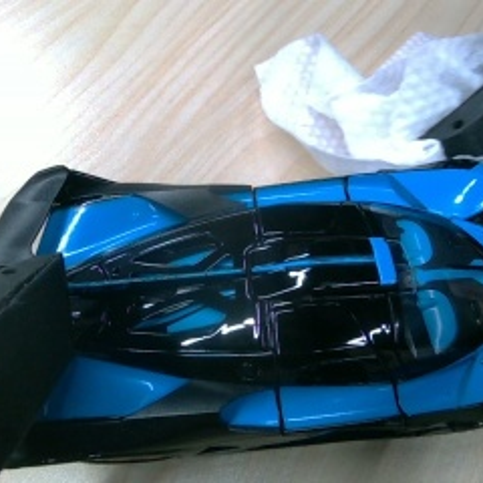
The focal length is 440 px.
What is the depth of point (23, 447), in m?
0.077
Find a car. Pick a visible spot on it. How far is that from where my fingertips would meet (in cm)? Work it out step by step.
Where the fingertips would meet: pixel (274, 270), depth ≈ 11.4 cm
Car: pixel (282, 302), depth ≈ 9.2 cm
Forward = object depth - fingertip depth = 9.2 - 11.4 = -2.2 cm
Right of the fingertips ≈ 0.0 cm
Down from the fingertips ≈ 0.5 cm
Straight-line distance = sqrt(forward^2 + right^2 + down^2) = sqrt((-2.2)^2 + 0.0^2 + 0.5^2) = 2.3 cm
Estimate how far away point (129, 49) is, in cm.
18.6
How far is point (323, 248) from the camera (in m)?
0.097
